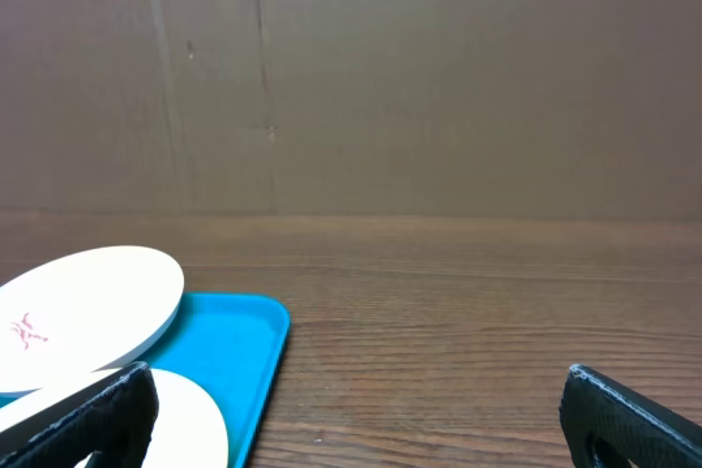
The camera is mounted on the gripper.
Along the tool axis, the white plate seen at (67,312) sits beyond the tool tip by 10.2 inches.
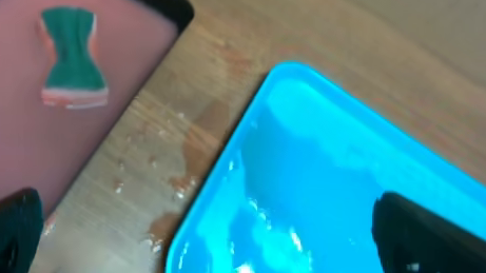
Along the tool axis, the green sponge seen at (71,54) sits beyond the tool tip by 8.1 inches.
